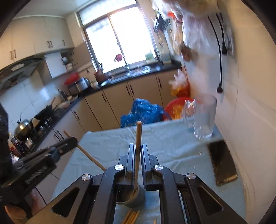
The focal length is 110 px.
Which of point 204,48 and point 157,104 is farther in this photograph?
point 157,104

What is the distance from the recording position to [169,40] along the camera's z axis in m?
1.054

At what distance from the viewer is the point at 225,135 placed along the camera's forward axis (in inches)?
17.07

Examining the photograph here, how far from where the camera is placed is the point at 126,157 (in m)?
0.096

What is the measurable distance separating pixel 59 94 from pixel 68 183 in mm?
1729

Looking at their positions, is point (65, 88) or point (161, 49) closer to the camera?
point (161, 49)

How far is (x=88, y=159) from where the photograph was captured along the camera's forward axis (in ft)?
1.384

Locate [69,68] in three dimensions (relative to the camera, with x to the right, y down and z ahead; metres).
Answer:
(-1.235, -0.945, 1.526)

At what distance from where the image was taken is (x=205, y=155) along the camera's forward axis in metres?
0.279

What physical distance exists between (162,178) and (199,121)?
0.317m

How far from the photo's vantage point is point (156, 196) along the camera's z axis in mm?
234

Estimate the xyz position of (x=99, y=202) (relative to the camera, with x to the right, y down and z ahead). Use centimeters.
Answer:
(-2.1, 5.0, 4.6)

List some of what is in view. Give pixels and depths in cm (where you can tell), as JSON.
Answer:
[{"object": "glass mug", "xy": [204, 117]}, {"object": "grey cup", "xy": [136, 198], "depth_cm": 18.0}, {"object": "dark phone", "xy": [222, 163]}]

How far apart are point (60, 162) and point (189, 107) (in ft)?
4.097

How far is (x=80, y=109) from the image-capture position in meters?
1.355

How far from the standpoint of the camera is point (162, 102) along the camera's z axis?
1.383 metres

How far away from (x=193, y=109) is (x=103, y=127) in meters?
1.672

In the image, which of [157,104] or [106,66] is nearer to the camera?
[157,104]
